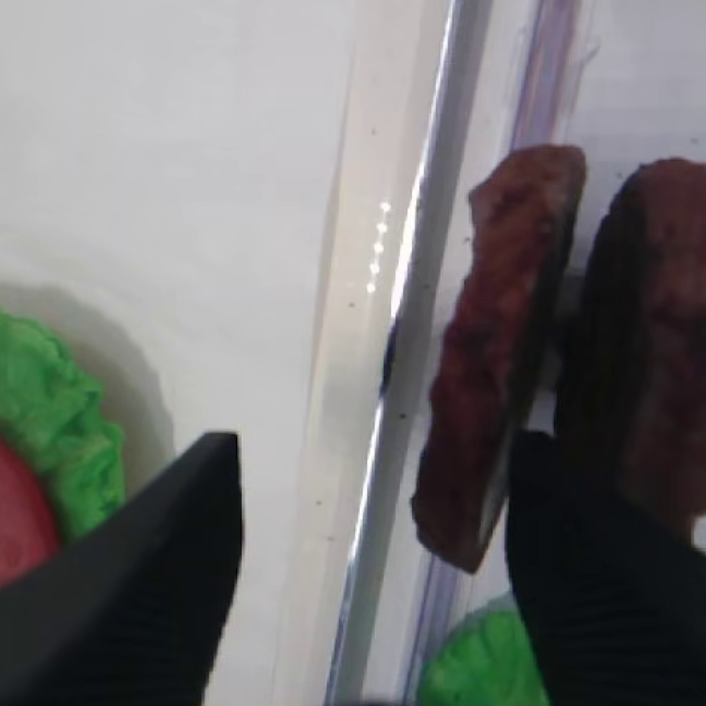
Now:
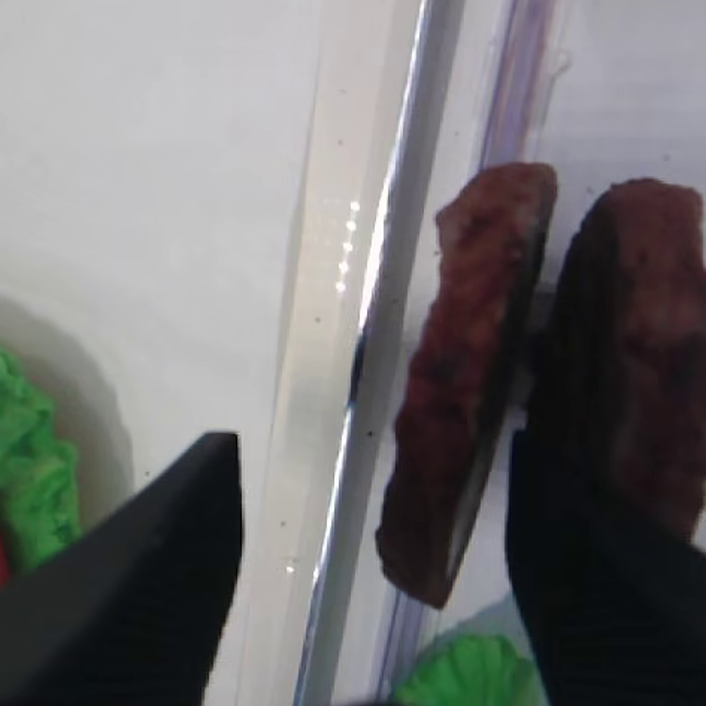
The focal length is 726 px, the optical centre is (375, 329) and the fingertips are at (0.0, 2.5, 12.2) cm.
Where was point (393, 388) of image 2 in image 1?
[424, 373]
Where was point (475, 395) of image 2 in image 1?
[507, 363]
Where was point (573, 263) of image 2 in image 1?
[602, 245]
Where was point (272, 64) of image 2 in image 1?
[307, 58]
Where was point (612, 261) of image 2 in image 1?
[640, 237]
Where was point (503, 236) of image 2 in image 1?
[534, 212]
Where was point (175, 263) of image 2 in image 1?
[213, 252]
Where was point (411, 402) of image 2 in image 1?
[444, 371]
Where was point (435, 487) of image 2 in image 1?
[468, 453]
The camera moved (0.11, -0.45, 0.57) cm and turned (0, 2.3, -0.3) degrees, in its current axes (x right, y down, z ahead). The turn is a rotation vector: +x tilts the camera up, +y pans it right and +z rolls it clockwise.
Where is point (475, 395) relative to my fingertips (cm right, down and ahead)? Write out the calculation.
In image 1: (507, 363)
Lens distortion: small
Without the rotation = (507, 363) rotated by (0, -2.3, 0.3) degrees = (477, 363)
Disparity in y = 363 - 395 = -32 px
Pixels from centre = 363 - 329 = 34 px
Depth = (focal length × move down - pixels from centre × move ahead) / disparity = (726 × (-0.45) - 34 × 0.57) / (-32) = (-326.7 - 19.38) / (-32) = -346.08 / (-32) = 10.8 cm
Right of the camera = (x - centre x) × depth / focal length = (475 - 375) × 10.8 / 726 = 1.5 cm
Down from the camera = (y - centre y) × depth / focal length = (395 - 329) × 10.8 / 726 = 1.0 cm
Offset = (right, down, depth) - fingertips = (1.5, 1.0, 10.8) - (0.0, 2.5, 12.2) = (1.5, -1.5, -1.4) cm
Is that point where the fingertips would close? no
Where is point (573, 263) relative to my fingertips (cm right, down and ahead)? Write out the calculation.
In image 1: (602, 245)
Lens distortion: small
Without the rotation = (602, 245) rotated by (0, -2.3, 0.3) degrees = (571, 247)
Disparity in y = 247 - 263 = -16 px
Pixels from centre = 247 - 329 = -82 px
Depth = (focal length × move down - pixels from centre × move ahead) / disparity = (726 × (-0.45) - (-82) × 0.57) / (-16) = (-326.7 - (-46.74)) / (-16) = -279.96 / (-16) = 17.5 cm
Right of the camera = (x - centre x) × depth / focal length = (573 - 375) × 17.5 / 726 = 4.8 cm
Down from the camera = (y - centre y) × depth / focal length = (263 - 329) × 17.5 / 726 = -1.6 cm
Offset = (right, down, depth) - fingertips = (4.8, -1.6, 17.5) - (0.0, 2.5, 12.2) = (4.8, -4.1, 5.3) cm
Is that point where the fingertips would close? no
